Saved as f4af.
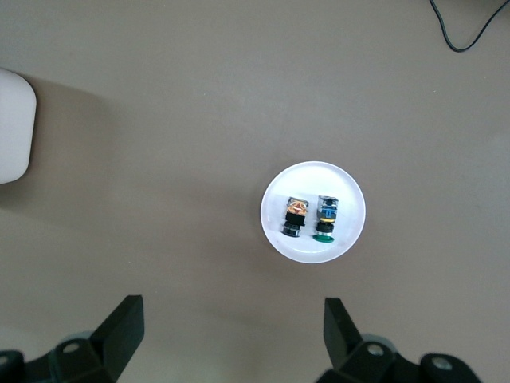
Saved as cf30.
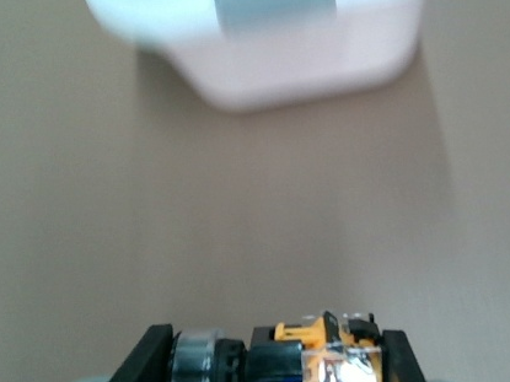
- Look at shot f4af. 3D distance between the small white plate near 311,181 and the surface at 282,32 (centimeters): 26.3
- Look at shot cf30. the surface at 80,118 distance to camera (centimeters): 46.3
